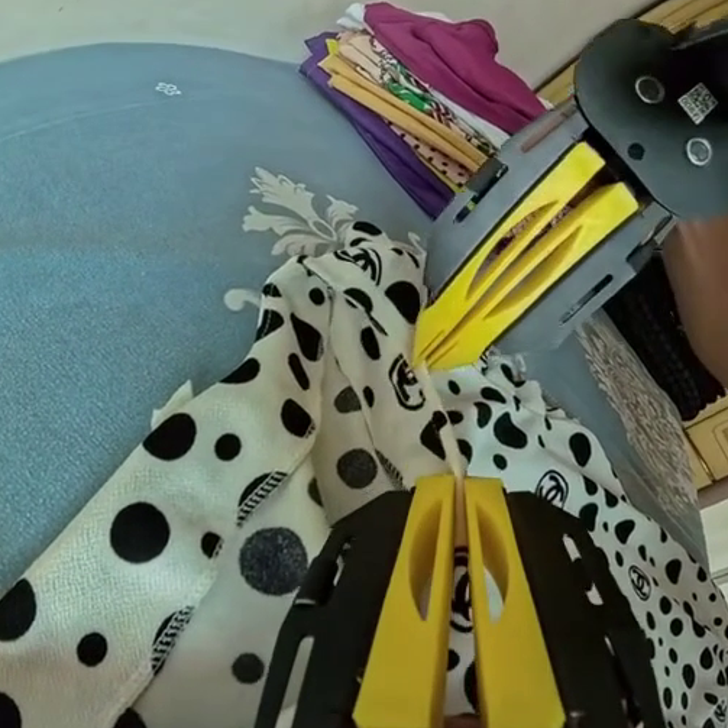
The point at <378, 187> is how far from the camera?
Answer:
~42cm
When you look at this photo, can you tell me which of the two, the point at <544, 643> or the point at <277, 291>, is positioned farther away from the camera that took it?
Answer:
the point at <277, 291>
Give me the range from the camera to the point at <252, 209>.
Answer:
~28cm
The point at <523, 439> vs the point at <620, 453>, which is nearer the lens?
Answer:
the point at <523, 439>
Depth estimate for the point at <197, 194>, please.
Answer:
~25cm
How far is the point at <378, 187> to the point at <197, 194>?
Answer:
~22cm
